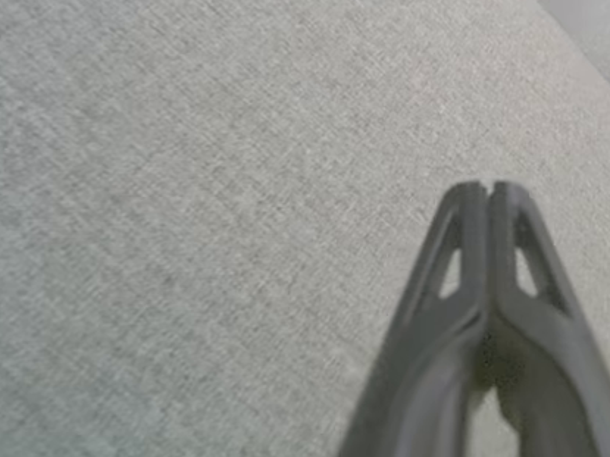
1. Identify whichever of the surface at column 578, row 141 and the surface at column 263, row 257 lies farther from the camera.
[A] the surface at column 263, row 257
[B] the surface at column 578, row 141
B
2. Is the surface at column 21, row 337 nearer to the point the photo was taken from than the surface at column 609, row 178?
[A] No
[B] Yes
B
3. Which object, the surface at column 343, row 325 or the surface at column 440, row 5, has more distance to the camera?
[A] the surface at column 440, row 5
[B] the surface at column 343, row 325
A
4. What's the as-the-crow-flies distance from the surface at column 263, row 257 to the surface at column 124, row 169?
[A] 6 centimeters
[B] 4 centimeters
B
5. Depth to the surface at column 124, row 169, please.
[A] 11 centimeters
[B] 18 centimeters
B
